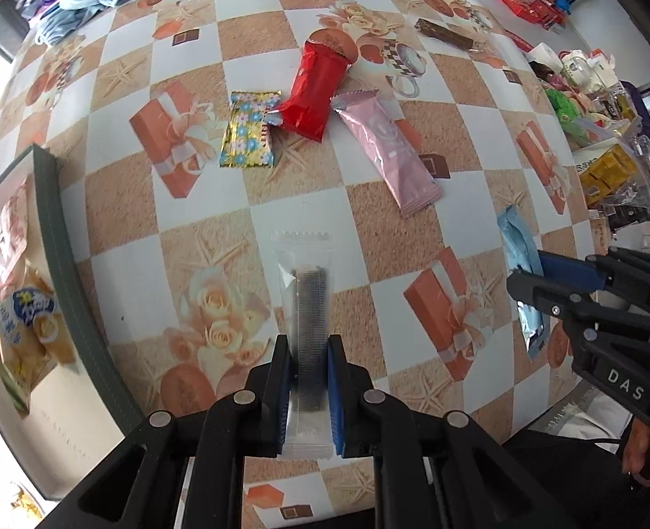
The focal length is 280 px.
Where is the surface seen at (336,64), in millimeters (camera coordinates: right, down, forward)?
(11, -149, 165)

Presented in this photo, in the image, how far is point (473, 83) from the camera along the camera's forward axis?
0.662 feet

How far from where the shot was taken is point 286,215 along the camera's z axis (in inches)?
6.66

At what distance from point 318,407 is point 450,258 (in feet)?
0.459

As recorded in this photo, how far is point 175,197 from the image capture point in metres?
0.158

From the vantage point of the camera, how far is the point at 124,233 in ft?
0.494

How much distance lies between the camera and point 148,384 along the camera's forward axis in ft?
0.488

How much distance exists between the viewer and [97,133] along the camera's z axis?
0.147 m

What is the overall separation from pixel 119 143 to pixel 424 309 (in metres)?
0.258

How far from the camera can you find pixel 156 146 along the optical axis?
156mm

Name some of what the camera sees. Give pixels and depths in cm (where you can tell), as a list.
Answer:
- red packet (314, 91): 15.9 cm
- pink packet (388, 154): 16.9 cm
- clear packet (307, 327)
- brown bar (448, 34)
- table (358, 219): 17.6 cm
- gold flowered packet (249, 131): 15.9 cm

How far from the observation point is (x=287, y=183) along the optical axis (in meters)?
0.170

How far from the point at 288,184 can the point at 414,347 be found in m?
0.139

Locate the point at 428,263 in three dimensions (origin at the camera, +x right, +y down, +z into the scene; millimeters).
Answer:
(72, -1, 183)

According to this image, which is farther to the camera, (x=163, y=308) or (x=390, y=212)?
(x=390, y=212)

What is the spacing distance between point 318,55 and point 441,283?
18.9cm

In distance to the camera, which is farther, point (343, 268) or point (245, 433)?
point (343, 268)
